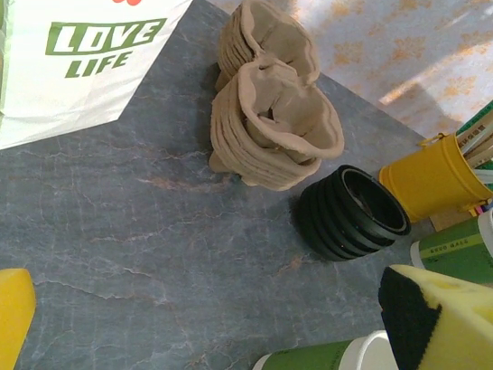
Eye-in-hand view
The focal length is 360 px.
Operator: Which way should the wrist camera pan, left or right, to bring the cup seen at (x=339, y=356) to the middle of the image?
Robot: Right
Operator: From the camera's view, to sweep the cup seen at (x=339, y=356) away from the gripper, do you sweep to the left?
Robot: No
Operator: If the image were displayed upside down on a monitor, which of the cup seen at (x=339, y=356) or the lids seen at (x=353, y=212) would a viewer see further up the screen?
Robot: The cup
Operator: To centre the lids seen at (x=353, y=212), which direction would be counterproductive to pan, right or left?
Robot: Left
